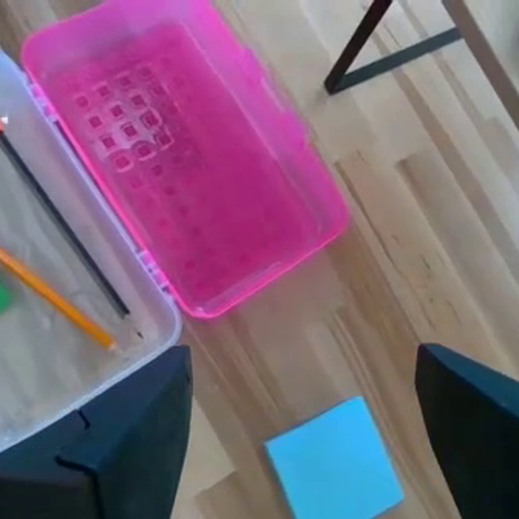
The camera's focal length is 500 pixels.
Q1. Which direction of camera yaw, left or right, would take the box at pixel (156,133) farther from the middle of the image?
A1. Right

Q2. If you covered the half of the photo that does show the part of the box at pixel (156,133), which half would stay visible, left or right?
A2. Right

